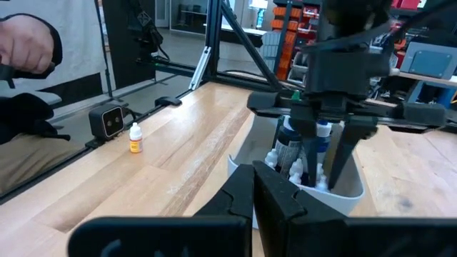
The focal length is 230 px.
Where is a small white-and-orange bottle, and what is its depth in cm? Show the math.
Location: (136, 129)
Edges: (135, 123), (136, 152)
Apparent size = sqrt((136 - 135)**2 + (152 - 123)**2) = 29 px
True size ~ 4.6 cm
Depth = focal length * true size / apparent size = 230 * 4.6 / 29 = 36.5 cm
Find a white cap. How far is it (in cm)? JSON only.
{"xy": [297, 165], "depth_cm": 30.6}
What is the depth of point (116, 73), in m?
2.60
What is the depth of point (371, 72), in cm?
17.7
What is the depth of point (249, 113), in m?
0.56
